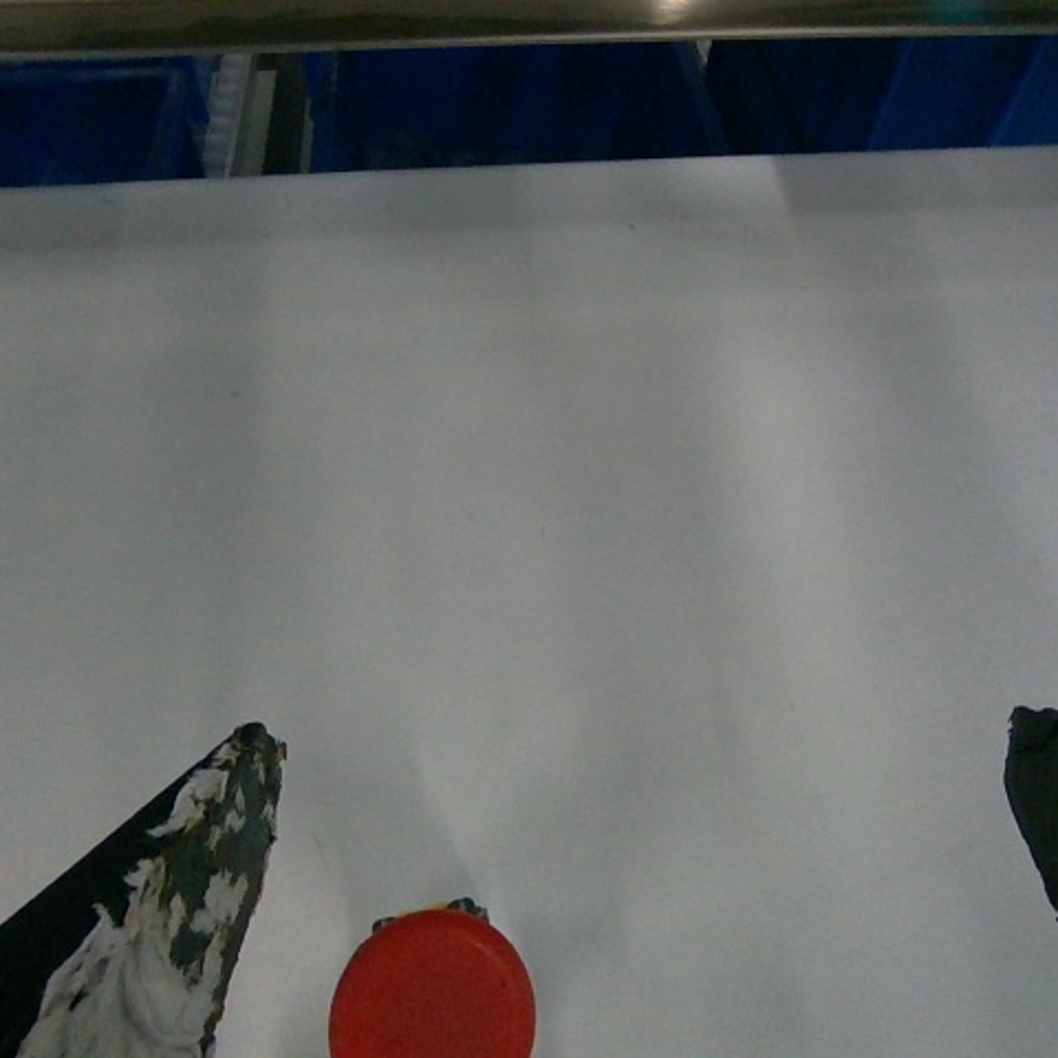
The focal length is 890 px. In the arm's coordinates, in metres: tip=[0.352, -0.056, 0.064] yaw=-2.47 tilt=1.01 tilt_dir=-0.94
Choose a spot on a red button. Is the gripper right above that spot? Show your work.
Red button: at (433, 992)
Where the gripper would land: (584, 901)
Error right in the image ~ -0.031 m
Error up in the image ~ -0.023 m
Image right, in the arm's axes = (cos(yaw), sin(yaw)) = (cos(-2.47), sin(-2.47)) = (-0.783, -0.622)
Image up, in the arm's axes = (-sin(yaw), cos(yaw)) = (0.622, -0.783)
Move = error right * image right + error up * image up = -0.031 * (-0.783, -0.622) + (-0.023) * (0.622, -0.783) = (0.010, 0.037) m
Target = tip + move = (0.352, -0.056) + (0.010, 0.037) = (0.362, -0.019) m
Distance to move = sqrt(0.010**2 + 0.037**2) = 0.038 m
Lined up (within 0.02 m)? 0.038 >= 0.02, so no
